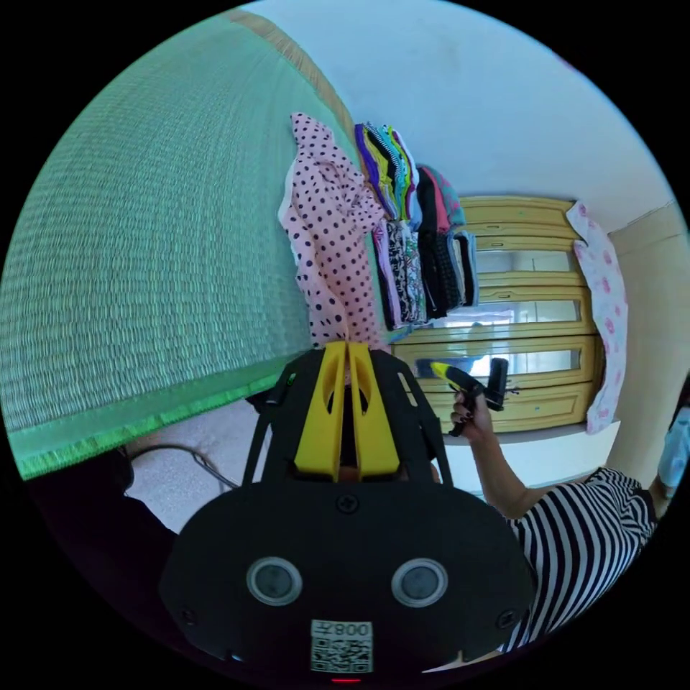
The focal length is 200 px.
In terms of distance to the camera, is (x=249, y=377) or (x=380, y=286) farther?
(x=380, y=286)

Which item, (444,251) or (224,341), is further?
(444,251)

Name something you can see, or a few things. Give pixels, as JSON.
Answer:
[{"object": "green mat", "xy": [144, 273]}]

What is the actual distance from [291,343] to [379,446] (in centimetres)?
22.0

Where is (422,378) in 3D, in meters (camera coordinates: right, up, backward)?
(0.616, -0.230, -1.593)

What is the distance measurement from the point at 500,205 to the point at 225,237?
6.388ft

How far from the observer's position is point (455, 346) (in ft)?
4.874

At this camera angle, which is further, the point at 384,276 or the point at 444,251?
the point at 444,251

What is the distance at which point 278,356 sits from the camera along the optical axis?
0.242 m

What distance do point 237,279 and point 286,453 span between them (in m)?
0.192

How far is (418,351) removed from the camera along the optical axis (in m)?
1.588

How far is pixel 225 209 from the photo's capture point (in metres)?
0.163

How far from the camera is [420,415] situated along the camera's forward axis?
0.078 m

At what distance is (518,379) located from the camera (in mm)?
1298

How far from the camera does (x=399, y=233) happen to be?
652 millimetres

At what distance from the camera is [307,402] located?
0.273ft

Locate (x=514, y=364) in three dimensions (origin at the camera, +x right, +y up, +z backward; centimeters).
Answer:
(135.7, -11.6, -131.2)

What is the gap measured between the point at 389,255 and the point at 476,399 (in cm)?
56.6
